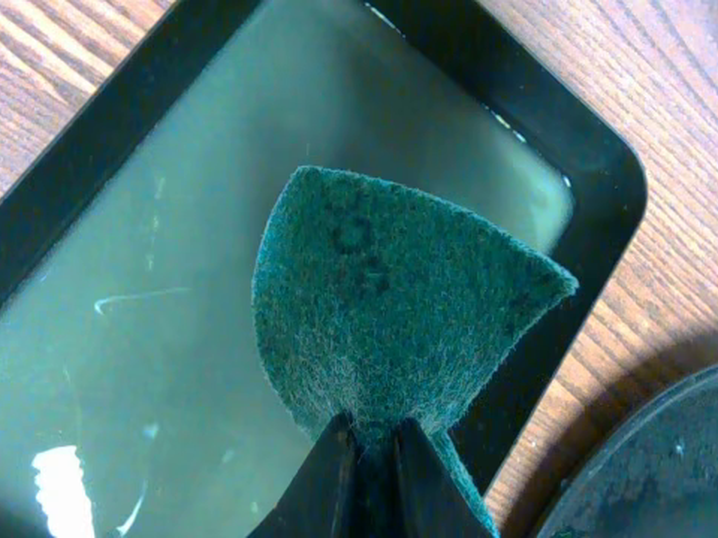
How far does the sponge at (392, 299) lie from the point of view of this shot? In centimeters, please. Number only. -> 9.4
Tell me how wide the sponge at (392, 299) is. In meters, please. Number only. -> 0.057
